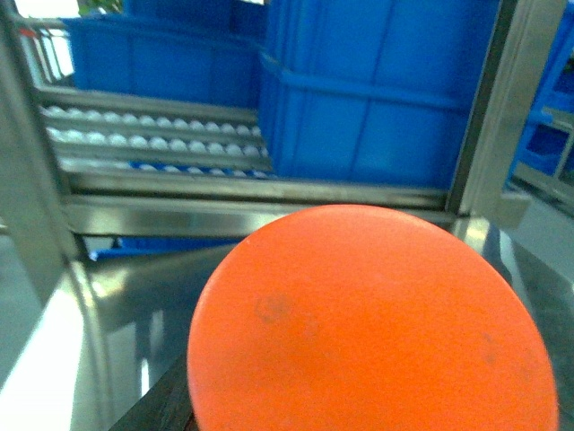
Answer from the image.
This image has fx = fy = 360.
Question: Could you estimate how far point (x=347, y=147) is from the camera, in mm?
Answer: Depth: 592 millimeters.

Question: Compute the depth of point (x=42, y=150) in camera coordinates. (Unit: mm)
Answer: Approximately 404 millimeters.

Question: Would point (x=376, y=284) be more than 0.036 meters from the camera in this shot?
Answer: Yep.

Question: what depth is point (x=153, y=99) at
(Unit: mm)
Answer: The camera is 880 millimeters from point (x=153, y=99).

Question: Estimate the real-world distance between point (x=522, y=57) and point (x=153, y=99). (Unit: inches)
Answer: 30.2 inches

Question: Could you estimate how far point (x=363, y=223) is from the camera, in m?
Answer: Point (x=363, y=223) sits about 0.082 meters away.

